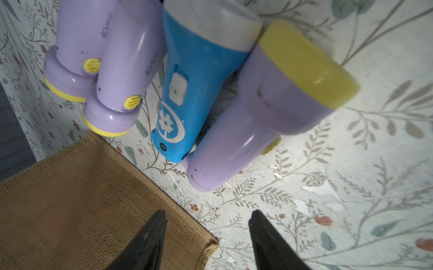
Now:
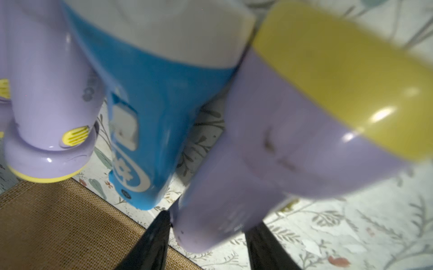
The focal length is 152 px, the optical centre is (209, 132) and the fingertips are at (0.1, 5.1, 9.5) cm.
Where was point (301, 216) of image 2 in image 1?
[293, 177]
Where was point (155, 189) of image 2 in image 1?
[186, 140]
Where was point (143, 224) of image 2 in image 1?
[165, 188]
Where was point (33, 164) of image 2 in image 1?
[102, 118]
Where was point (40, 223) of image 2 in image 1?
[88, 175]
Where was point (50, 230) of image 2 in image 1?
[95, 182]
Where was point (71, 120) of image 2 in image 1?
[134, 88]
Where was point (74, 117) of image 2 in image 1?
[135, 87]
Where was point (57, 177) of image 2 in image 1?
[113, 133]
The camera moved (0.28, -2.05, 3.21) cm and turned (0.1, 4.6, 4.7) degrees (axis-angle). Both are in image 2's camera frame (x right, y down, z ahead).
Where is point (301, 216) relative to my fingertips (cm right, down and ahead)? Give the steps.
In image 1: (293, 177)
Lens distortion: small
Without the rotation = (293, 177) rotated by (-0.1, -4.6, -4.7) degrees = (281, 169)
Shift in y = 169 - 216 = -47 px
Pixels from centre = 169 - 132 = 37 px
Depth = (focal length * move down - pixels from centre * move ahead) / shift = (152 * (-2.05) - 37 * 3.21) / (-47) = (-311.6 - 118.77) / (-47) = -430.37 / (-47) = 9.2 cm
Right of the camera: about 5.5 cm
Down from the camera: about 4.8 cm
Offset = (right, down, depth) - fingertips = (5.5, 4.8, 9.2) - (0.1, 5.1, 9.5) = (5.4, -0.3, -0.3) cm
Between the fingers? no
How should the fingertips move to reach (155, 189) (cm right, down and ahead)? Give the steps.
In image 1: (186, 140)
Lens distortion: small
Without the rotation = (186, 140) rotated by (-0.1, -4.6, -4.7) degrees = (174, 143)
Shift in y = 143 - 189 = -46 px
Pixels from centre = 143 - 132 = 11 px
Depth = (focal length * move down - pixels from centre * move ahead) / shift = (152 * (-2.05) - 11 * 3.21) / (-46) = (-311.6 - 35.31) / (-46) = -346.91 / (-46) = 7.5 cm
Right of the camera: about -2.7 cm
Down from the camera: about 2.6 cm
Offset = (right, down, depth) - fingertips = (-2.7, 2.6, 7.5) - (0.1, 5.1, 9.5) = (-2.8, -2.5, -2.0) cm
Between the fingers? no
